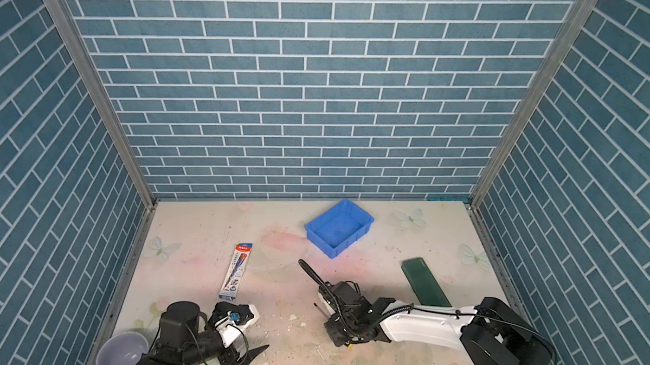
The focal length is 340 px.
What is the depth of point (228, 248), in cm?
109.8
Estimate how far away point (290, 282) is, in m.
1.025
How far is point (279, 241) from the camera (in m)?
1.124
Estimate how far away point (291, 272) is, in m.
1.041
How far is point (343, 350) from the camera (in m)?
0.889
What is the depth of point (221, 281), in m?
1.015
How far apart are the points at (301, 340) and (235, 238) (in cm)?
40.9
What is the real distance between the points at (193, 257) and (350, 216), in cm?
53.4
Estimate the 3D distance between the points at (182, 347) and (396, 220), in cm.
83.8
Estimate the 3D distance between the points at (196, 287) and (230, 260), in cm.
12.6
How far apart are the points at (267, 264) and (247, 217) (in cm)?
21.8
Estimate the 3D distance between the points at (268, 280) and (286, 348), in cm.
21.2
